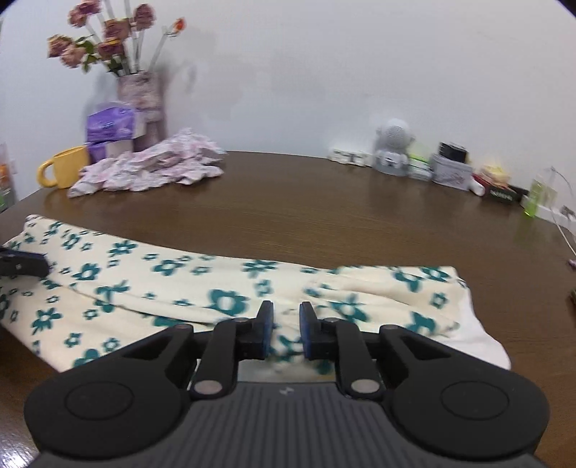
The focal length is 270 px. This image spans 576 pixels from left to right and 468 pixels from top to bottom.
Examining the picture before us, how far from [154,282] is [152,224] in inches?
5.56

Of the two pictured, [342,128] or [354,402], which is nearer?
[354,402]

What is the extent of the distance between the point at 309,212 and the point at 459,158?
0.451 metres

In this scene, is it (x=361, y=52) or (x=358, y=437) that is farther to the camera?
(x=361, y=52)

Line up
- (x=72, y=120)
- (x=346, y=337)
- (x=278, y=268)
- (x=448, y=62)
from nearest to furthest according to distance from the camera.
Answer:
(x=346, y=337) → (x=278, y=268) → (x=448, y=62) → (x=72, y=120)

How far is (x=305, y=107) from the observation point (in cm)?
61.4

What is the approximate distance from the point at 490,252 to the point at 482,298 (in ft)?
0.397

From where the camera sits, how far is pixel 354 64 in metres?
0.533

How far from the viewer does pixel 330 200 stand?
1.330 feet

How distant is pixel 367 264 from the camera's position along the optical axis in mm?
266

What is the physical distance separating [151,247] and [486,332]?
330 mm

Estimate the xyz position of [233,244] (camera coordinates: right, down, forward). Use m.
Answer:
(-0.058, 0.000, 0.283)

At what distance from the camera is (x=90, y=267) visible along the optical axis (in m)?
0.214

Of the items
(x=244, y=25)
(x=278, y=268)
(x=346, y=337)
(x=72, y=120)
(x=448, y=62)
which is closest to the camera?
(x=346, y=337)

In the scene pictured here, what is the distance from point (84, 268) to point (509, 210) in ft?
2.550

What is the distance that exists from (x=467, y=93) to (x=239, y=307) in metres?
0.722

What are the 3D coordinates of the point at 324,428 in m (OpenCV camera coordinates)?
(0.007, 0.036, 0.043)

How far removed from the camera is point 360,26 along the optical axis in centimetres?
47.7

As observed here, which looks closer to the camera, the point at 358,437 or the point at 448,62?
the point at 358,437

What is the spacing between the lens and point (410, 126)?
0.579 meters

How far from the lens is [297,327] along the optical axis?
0.144m

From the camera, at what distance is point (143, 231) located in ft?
0.976

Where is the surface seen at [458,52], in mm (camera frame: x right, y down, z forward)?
(428, -480, 442)
